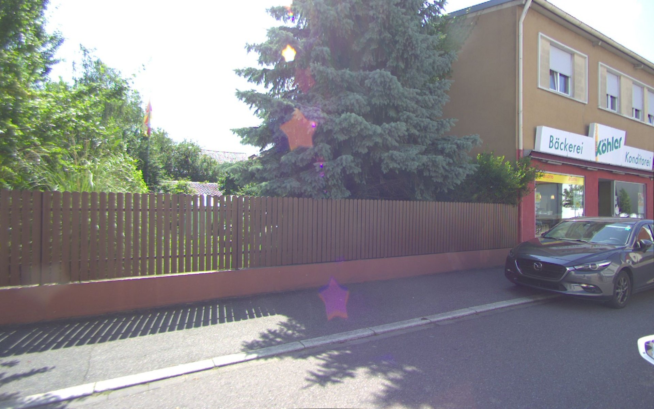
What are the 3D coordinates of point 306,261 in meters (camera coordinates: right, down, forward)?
(-0.45, 1.00, 6.37)

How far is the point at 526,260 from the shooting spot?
20.2 ft

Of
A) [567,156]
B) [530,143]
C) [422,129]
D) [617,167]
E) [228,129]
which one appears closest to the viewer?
[422,129]

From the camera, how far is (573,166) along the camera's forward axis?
1169 centimetres

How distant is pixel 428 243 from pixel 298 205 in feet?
11.6

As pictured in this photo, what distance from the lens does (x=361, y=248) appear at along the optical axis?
22.9 ft

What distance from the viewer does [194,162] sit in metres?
31.0

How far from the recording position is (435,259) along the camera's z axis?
26.7 feet

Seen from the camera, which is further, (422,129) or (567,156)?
(567,156)

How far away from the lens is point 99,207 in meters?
4.75

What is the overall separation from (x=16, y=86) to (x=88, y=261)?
229cm

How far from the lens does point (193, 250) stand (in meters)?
5.36

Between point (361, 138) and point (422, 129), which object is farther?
point (422, 129)

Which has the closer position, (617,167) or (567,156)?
(567,156)

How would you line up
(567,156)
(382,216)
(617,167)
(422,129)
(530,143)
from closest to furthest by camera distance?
(422,129) < (382,216) < (530,143) < (567,156) < (617,167)

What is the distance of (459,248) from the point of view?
8.57 meters

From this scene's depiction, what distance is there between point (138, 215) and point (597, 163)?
14.5 m

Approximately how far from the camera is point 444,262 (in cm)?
832

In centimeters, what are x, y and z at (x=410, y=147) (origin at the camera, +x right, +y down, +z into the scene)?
(156, -110, 645)

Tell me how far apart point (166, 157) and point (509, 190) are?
28562mm

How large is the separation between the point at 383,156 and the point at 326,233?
1.79 meters

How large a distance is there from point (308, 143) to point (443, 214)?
13.4ft

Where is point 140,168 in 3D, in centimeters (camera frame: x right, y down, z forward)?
(-1128, -219, 2004)
